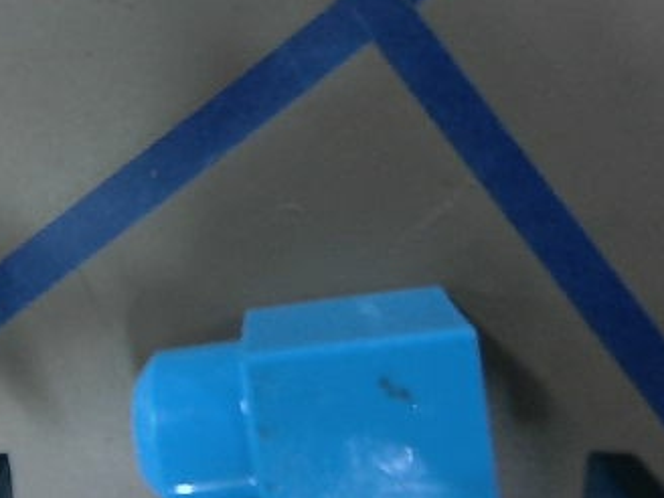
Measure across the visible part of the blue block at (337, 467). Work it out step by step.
Real size ≈ 5.6 cm
Endpoints: (154, 491), (491, 447)
Size in pixels = sqrt((491 - 154)^2 + (491 - 447)^2) = 340 px
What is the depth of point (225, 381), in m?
0.156
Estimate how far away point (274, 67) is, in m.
0.172
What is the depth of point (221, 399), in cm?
15.5
